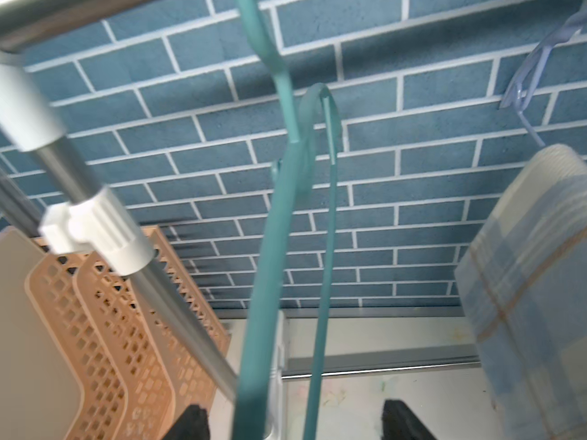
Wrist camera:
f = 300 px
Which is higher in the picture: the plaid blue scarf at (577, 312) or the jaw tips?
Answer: In the picture, the plaid blue scarf at (577, 312) appears higher than the jaw tips.
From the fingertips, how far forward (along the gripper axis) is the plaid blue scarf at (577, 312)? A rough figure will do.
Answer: 4 in or so.
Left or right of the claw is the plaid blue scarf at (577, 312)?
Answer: That's right.
